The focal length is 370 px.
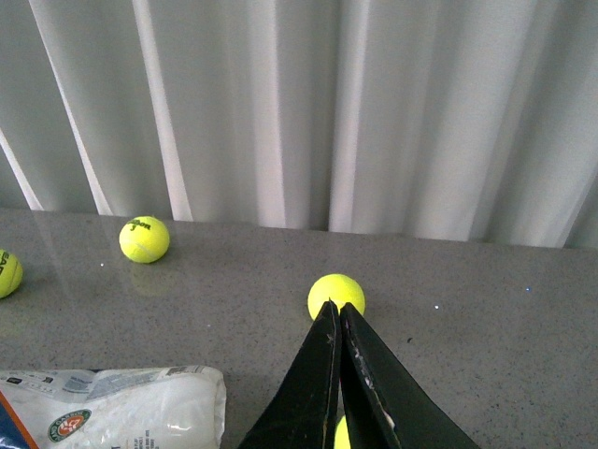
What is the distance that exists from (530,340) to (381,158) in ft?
1.028

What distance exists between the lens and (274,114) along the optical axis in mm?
532

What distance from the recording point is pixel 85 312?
0.472 metres

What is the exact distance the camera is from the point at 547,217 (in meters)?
0.595

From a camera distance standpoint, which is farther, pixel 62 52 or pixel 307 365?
pixel 62 52

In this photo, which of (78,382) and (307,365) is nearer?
(307,365)

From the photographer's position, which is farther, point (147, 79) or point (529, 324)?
point (147, 79)

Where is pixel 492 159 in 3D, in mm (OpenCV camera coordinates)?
(288, -104, 551)

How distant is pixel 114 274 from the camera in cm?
53.7

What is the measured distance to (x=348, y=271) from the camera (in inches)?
21.60

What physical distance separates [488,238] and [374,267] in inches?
9.93

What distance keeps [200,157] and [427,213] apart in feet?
1.263

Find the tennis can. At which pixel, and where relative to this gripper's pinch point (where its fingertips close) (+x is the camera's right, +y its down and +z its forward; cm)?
(132, 402), offset (-14.3, 11.8, 19.8)

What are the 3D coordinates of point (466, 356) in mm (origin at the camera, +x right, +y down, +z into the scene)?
(189, 145, 419)

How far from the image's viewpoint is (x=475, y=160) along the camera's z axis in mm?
545

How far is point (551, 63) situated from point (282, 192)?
418 mm

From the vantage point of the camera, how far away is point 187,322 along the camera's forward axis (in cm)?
46.0

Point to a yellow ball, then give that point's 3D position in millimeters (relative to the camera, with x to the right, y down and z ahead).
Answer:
(336,290), at (42, 69, 418)

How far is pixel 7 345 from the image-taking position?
428 mm
